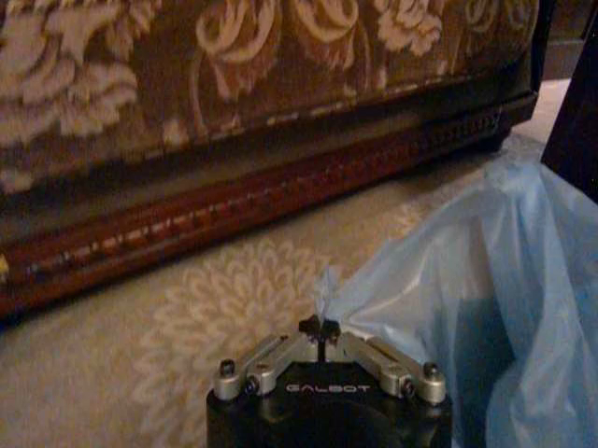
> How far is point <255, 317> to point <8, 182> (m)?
0.396m.
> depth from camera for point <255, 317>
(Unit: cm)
60.6cm.
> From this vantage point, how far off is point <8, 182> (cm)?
36.8cm.
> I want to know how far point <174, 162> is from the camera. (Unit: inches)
21.4in.
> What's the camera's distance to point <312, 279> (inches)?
26.9in.
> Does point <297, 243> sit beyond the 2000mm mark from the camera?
Nope.
